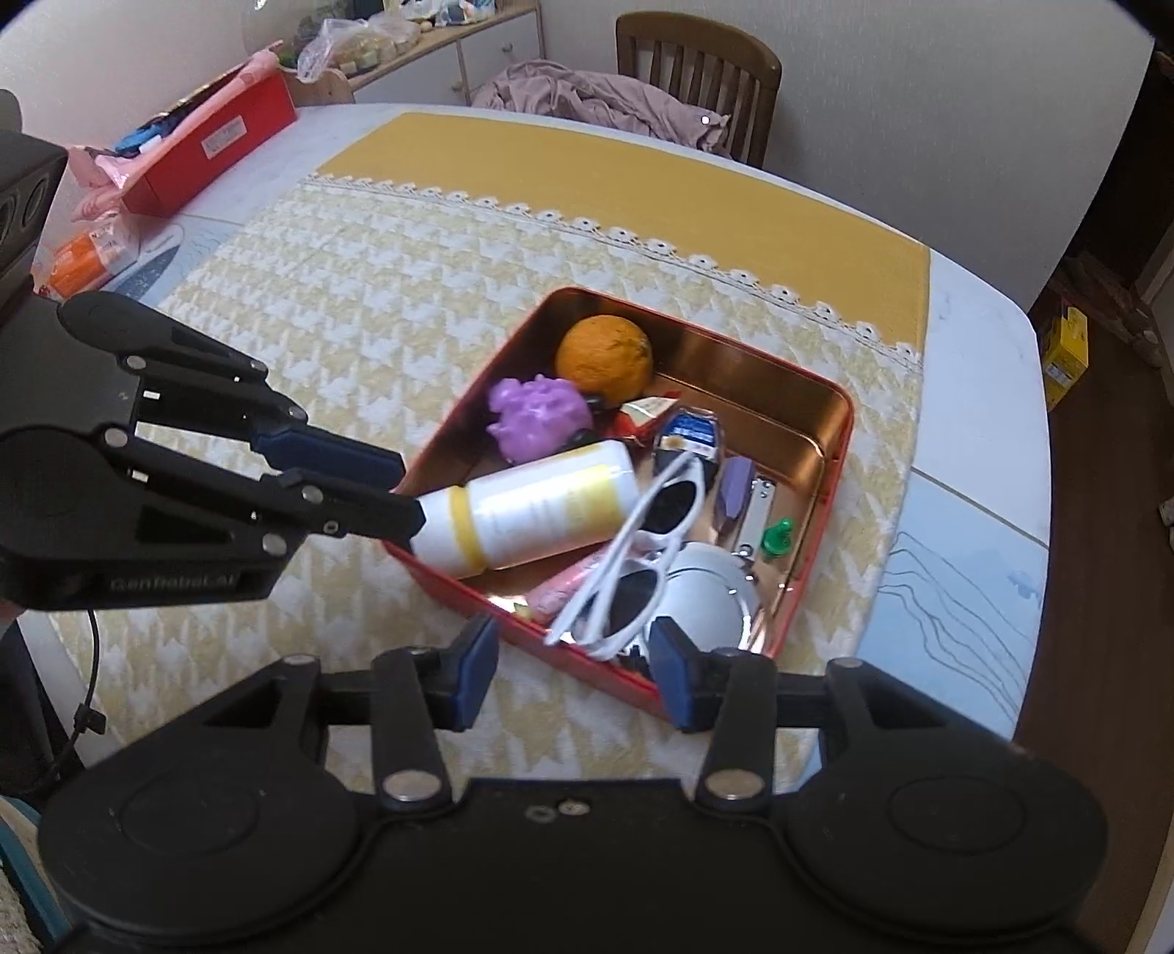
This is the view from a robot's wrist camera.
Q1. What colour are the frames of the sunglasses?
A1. The frames of the sunglasses are white.

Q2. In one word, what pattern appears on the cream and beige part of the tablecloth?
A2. Houndstooth.

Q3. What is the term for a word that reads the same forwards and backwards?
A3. Such a word is called a palindrome.

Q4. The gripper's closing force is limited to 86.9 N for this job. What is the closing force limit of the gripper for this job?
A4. The closing force limit of the gripper is 86.9 N.

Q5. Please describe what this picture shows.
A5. The picture shows black robotic grippers around a tray of assorted small items, with one gripper at a bottle, on a table covered with a patterned cloth.

Q6. Ignore everything else; how wide is the orange ball at column 602, row 354? Roughly is fine.
A6. My estimate is 54 mm.

